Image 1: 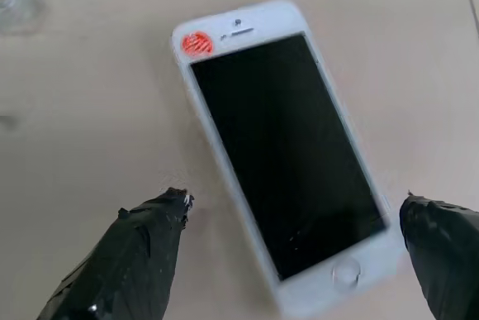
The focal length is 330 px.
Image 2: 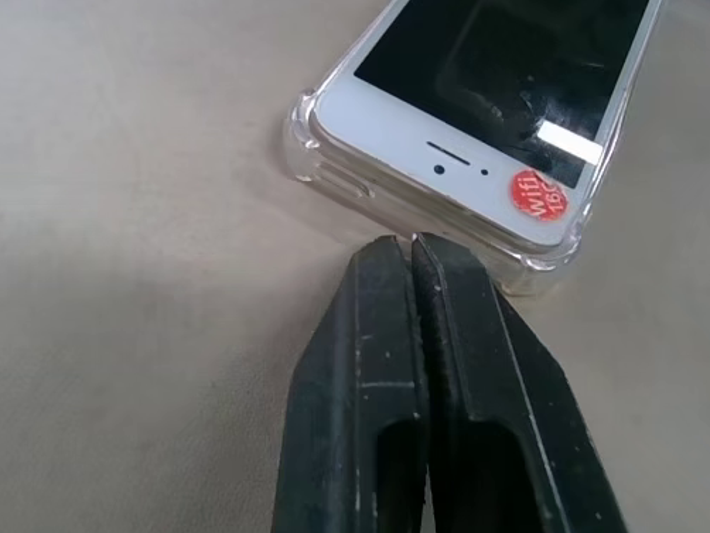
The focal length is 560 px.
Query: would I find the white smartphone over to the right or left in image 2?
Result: right
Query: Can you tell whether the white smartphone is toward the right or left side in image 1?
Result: right
